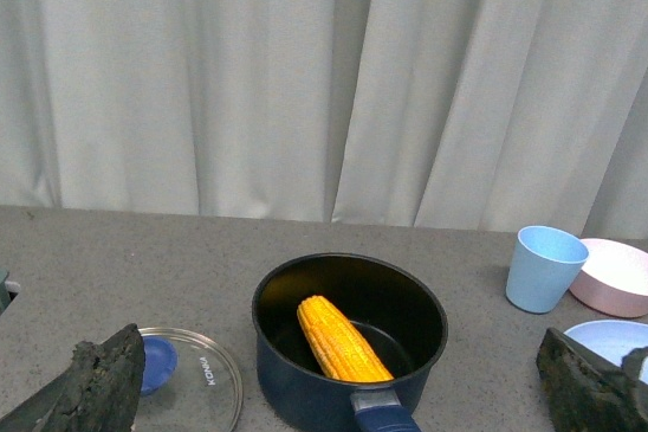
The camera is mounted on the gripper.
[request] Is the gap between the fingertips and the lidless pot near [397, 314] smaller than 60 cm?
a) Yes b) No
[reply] a) Yes
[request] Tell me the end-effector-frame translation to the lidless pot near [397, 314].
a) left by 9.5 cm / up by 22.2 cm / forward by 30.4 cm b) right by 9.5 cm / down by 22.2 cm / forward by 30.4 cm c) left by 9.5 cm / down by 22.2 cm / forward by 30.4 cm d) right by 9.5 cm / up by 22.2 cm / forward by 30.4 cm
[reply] b) right by 9.5 cm / down by 22.2 cm / forward by 30.4 cm
